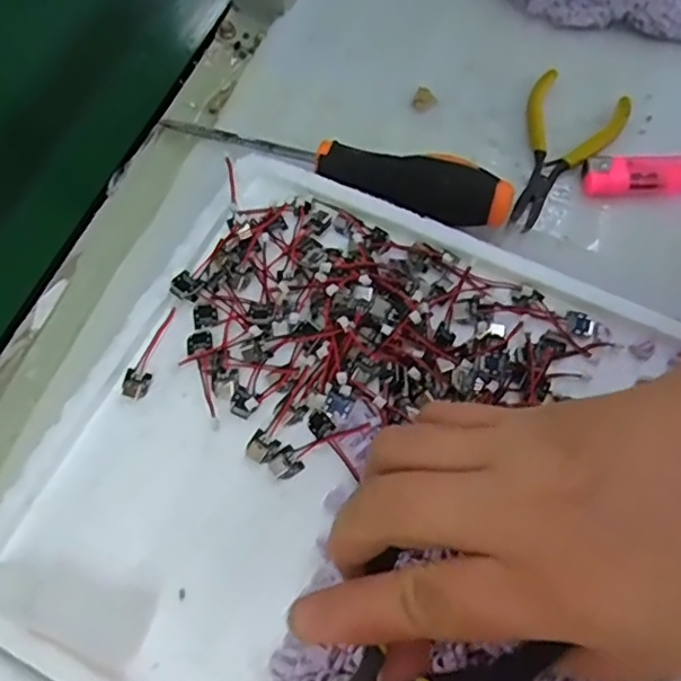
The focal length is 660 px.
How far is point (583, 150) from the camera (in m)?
0.359
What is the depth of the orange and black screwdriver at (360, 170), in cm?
34.9
